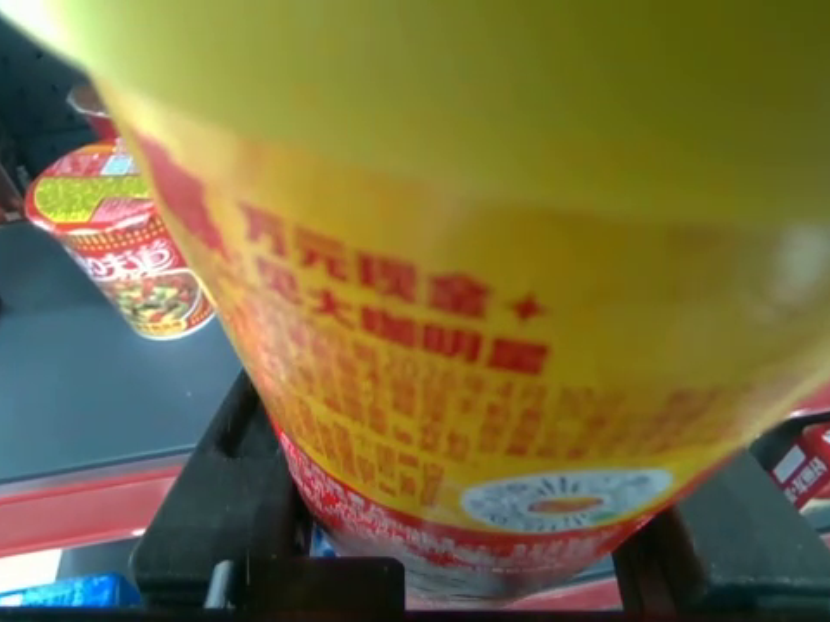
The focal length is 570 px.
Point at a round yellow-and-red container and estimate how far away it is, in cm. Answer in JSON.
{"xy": [89, 201], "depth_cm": 29.9}
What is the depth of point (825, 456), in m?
0.619
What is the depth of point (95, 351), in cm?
36.7
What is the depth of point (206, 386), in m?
0.345
